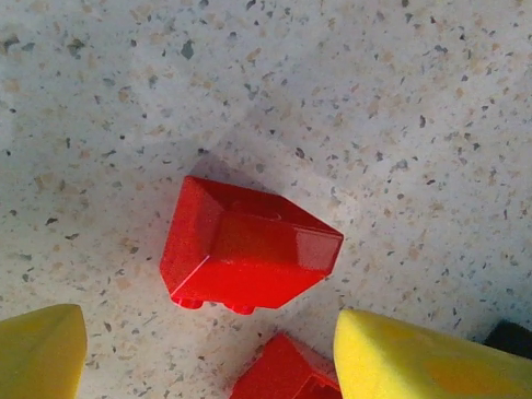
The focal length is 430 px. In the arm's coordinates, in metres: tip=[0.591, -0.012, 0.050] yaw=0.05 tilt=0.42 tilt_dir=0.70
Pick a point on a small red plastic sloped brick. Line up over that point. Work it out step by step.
Small red plastic sloped brick: at (247, 246)
Where the gripper would land: (191, 300)
Gap right in the image ≈ 0.011 m
Gap up in the image ≈ 0.016 m
Image right, in the arm's axes = (cos(yaw), sin(yaw)) = (cos(0.05), sin(0.05)) = (0.999, 0.050)
Image up, in the arm's axes = (-sin(yaw), cos(yaw)) = (-0.050, 0.999)
Move = gap right × image right + gap up × image up = 0.011 × (0.999, 0.050) + 0.016 × (-0.050, 0.999) = (0.010, 0.017) m
Target = tip + move = (0.591, -0.012) + (0.010, 0.017) = (0.601, 0.005) m
Distance to move = √(0.010² + 0.017²) = 0.01972 m
Lined up to begin with (within 0.02 m)? 0.01972 < 0.02, so yes
